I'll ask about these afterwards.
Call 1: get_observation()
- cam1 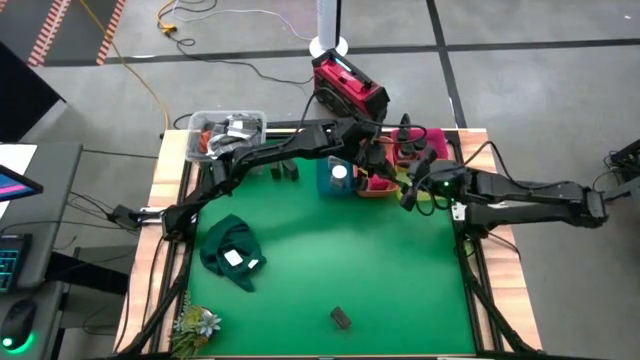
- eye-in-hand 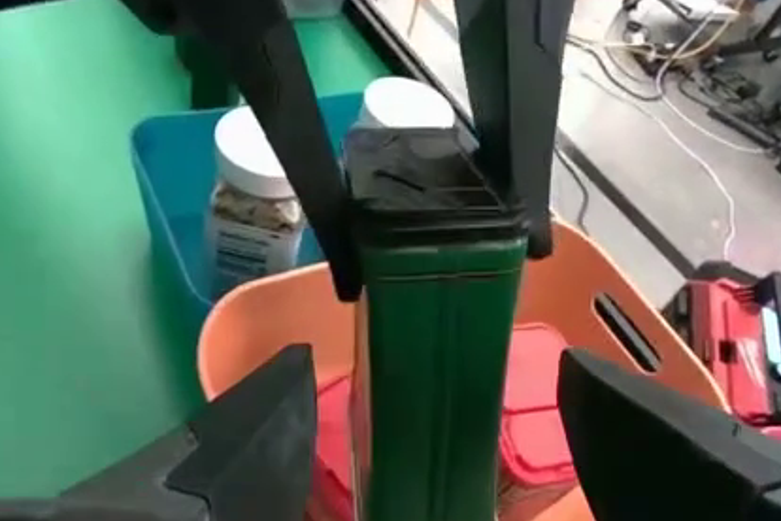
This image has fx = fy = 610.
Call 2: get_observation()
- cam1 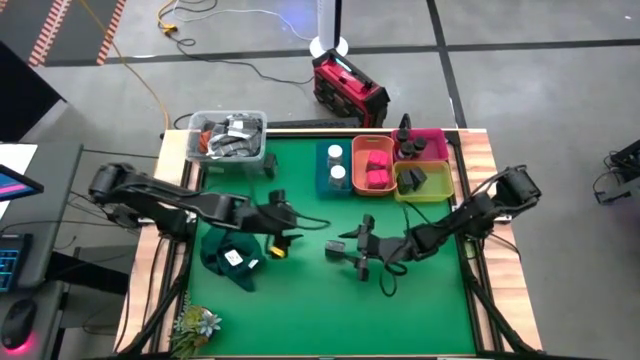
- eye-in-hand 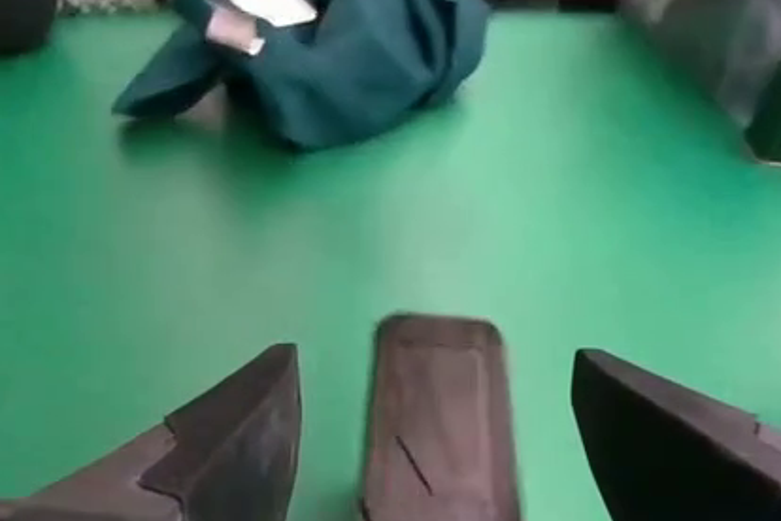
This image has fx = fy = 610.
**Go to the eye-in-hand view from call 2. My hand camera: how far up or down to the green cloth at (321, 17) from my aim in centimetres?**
6.6 cm up.

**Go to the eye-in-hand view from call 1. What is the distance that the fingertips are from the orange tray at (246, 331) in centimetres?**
16.0 cm.

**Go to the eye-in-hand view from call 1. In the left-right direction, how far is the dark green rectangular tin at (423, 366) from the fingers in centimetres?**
0.4 cm to the left.

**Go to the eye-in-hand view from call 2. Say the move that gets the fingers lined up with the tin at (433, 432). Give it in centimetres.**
0.1 cm to the left and 2.0 cm down.

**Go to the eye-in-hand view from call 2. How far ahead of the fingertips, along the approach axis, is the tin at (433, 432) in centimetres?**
0.9 cm.

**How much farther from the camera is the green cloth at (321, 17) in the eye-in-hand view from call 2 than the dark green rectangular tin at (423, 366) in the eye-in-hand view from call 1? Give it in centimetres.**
26.0 cm.

